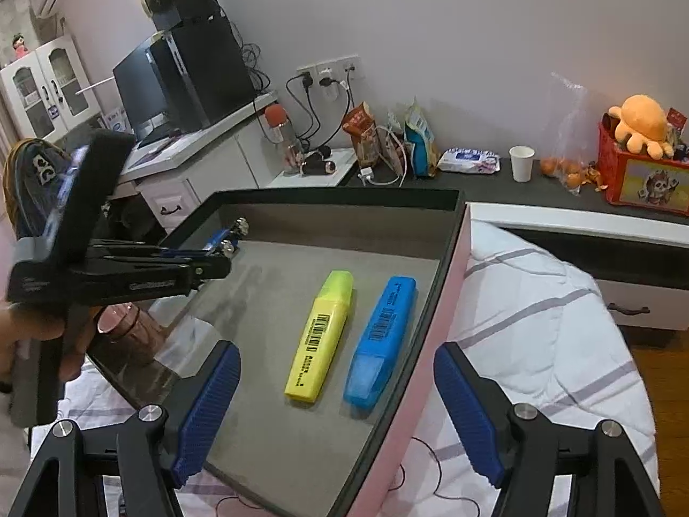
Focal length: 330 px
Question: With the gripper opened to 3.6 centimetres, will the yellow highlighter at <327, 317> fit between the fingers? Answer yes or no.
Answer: yes

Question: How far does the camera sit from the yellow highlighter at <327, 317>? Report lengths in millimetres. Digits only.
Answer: 223

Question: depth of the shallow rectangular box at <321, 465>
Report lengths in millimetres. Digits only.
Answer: 163

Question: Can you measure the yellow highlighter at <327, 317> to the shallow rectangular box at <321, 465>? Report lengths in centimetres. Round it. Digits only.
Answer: 10

